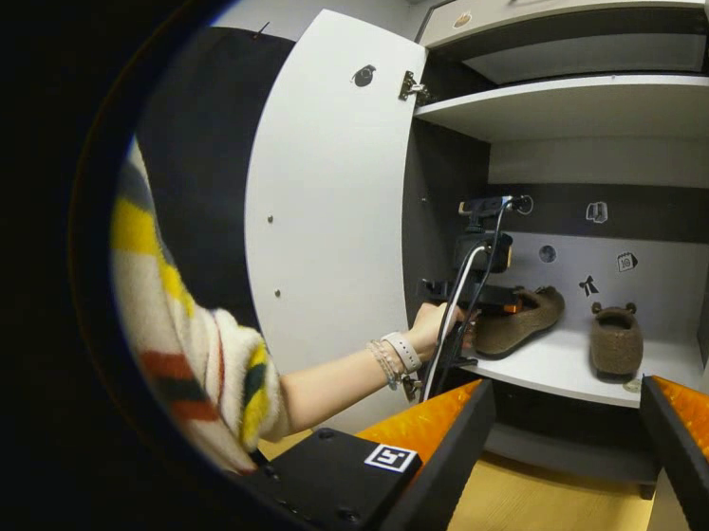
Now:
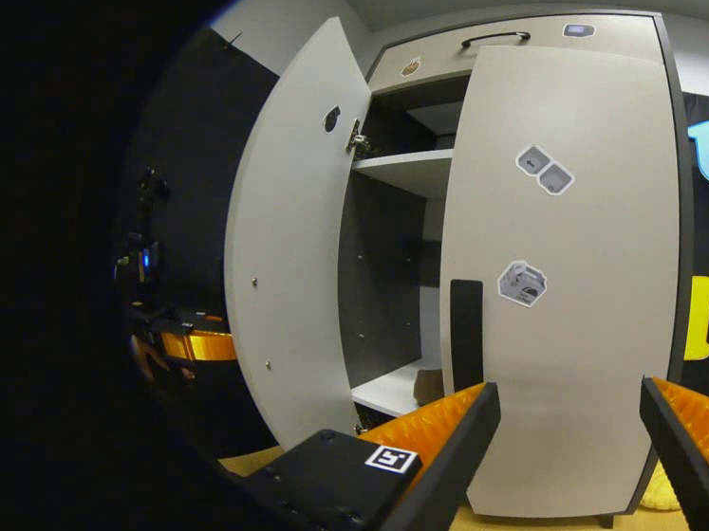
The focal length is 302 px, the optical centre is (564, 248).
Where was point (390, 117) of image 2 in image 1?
[446, 67]
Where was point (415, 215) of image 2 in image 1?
[481, 161]
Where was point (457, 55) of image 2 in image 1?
[508, 5]
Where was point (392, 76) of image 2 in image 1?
[444, 29]
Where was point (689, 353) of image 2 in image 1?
out of view
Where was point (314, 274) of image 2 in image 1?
[375, 218]
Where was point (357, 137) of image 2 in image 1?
[414, 86]
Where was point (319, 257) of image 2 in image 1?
[380, 202]
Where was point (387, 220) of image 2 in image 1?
[451, 167]
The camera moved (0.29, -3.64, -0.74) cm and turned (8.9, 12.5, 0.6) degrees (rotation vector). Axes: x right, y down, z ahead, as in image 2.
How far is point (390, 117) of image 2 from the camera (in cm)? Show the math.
In image 1: (446, 67)
Lens distortion: too large to triangulate
Estimated depth: about 48.5 cm
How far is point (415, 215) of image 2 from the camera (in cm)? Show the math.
In image 1: (481, 161)
Lens distortion: too large to triangulate
Estimated depth: about 64.5 cm
